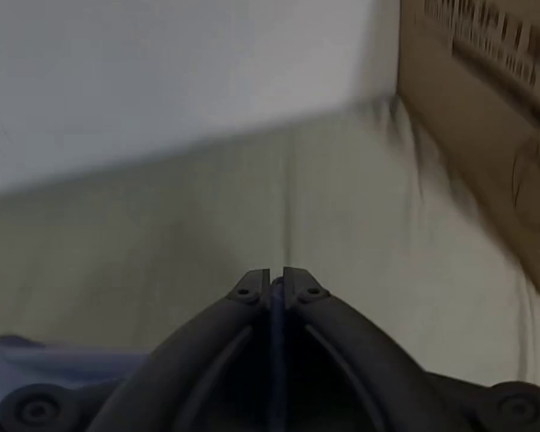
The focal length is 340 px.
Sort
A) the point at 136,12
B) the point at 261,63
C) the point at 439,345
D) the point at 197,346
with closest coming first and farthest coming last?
the point at 197,346 → the point at 439,345 → the point at 136,12 → the point at 261,63

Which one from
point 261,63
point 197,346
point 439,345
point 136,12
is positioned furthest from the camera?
point 261,63

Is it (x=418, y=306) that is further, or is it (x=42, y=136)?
(x=42, y=136)

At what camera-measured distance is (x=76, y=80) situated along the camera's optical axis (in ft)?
1.808

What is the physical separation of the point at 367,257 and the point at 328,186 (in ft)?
0.462

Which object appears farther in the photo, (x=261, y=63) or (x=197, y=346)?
(x=261, y=63)

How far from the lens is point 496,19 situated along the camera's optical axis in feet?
1.047

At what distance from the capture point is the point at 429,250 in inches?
17.64

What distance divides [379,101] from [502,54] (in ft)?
1.099

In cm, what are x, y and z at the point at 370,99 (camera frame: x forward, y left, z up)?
(66.8, -21.5, 24.1)

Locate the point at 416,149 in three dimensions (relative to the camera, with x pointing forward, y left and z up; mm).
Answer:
(564, -264, 110)

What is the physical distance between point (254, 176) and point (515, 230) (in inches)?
16.91

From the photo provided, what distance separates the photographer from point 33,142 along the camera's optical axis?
2.104ft

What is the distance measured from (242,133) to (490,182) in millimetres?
461

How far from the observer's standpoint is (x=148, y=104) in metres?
0.632

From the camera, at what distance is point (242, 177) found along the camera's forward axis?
0.581 meters

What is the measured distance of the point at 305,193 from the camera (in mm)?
542

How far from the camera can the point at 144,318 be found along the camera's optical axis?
1.458 ft

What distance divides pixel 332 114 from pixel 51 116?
1.952 ft

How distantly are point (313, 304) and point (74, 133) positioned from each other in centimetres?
73.2

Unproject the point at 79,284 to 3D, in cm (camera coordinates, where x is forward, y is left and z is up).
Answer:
(48.3, 29.7, -12.2)

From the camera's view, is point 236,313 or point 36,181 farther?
point 36,181

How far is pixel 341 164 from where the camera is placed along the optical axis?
0.568 metres
